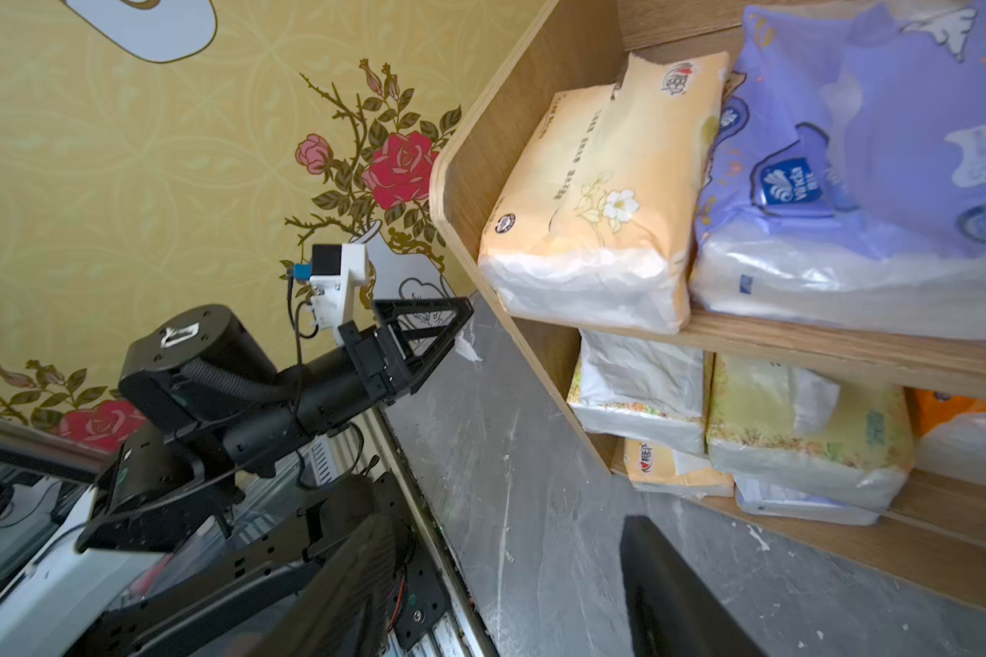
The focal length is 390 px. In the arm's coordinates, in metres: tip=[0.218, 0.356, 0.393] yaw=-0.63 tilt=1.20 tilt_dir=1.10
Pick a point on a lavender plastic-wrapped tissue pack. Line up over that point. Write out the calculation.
Lavender plastic-wrapped tissue pack: pixel (889, 148)
Going straight down, the gripper lands at: (658, 636)
Error right in the picture: about 0.137 m
Error up in the picture: about 0.104 m
Picture right, in the arm's axes = (cos(yaw), sin(yaw)) = (cos(-0.63), sin(-0.63)) = (0.808, -0.589)
Picture up, in the arm's axes = (-sin(yaw), cos(yaw)) = (0.589, 0.808)
Move = error right * picture right + error up * picture up = 0.137 * (0.808, -0.589) + 0.104 * (0.589, 0.808) = (0.172, 0.003) m
New position = tip + move = (0.218, 0.356) + (0.172, 0.003) = (0.390, 0.359) m
Length of the move = sqrt(0.172^2 + 0.003^2) = 0.172 m
Lined up to begin with (within 0.02 m)? 0.172 >= 0.02, so no
